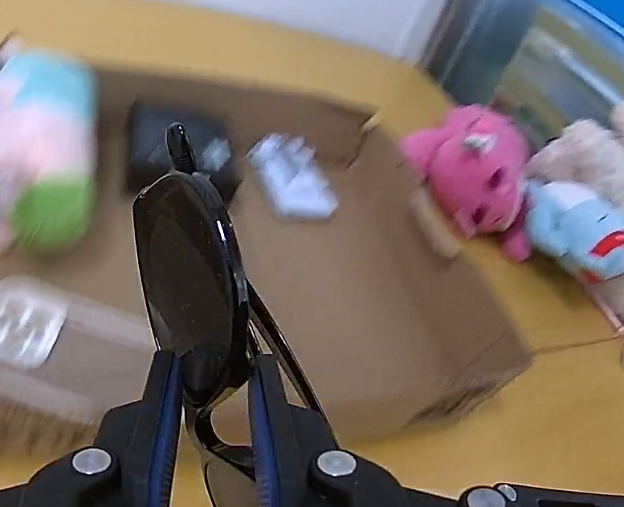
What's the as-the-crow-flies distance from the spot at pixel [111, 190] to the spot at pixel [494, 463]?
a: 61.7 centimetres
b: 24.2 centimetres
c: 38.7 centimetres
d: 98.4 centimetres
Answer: c
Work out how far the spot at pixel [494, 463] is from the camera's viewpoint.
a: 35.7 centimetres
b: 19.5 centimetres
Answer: a
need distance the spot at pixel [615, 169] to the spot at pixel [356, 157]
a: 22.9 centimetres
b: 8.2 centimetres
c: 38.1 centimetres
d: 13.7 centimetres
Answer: c
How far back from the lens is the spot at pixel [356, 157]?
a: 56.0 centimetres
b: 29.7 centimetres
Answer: a
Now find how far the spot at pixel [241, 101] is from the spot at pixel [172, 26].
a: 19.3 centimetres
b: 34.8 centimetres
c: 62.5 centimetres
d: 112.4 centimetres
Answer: b
